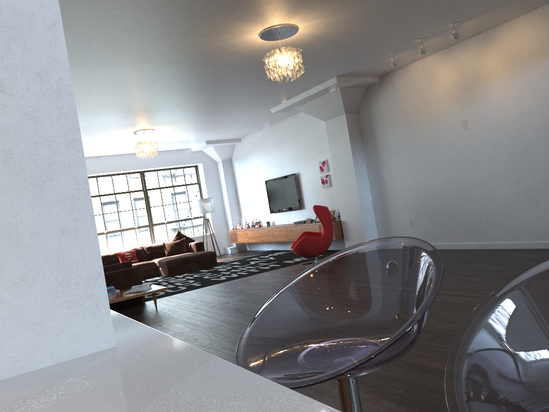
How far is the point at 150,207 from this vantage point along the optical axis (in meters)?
12.5

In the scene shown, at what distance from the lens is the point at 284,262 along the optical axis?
30.1 feet

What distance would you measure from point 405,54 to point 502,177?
2.24 meters

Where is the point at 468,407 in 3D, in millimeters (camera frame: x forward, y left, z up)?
(646, -263, -274)

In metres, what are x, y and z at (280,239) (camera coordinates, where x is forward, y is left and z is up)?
(10.74, -0.13, -0.76)

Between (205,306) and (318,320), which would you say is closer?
(318,320)

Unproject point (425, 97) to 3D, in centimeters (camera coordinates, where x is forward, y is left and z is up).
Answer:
(743, -237, 170)

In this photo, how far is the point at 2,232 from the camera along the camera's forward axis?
3.61 feet

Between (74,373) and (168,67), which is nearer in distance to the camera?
(74,373)

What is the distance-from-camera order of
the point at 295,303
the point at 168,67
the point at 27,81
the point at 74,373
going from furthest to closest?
the point at 168,67, the point at 295,303, the point at 27,81, the point at 74,373

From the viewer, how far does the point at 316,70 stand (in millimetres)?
7034

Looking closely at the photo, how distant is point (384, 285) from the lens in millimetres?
1234

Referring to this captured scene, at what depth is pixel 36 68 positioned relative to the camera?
117cm

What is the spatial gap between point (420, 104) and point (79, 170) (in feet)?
23.3

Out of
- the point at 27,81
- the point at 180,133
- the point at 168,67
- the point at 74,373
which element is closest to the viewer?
the point at 74,373

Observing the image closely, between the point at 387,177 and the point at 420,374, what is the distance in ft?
19.0

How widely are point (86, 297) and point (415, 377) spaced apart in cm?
223

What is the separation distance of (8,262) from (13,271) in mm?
23

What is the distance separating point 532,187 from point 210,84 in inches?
181

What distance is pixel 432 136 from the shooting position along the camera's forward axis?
743 centimetres

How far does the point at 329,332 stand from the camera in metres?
1.25

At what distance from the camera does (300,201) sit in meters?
10.7
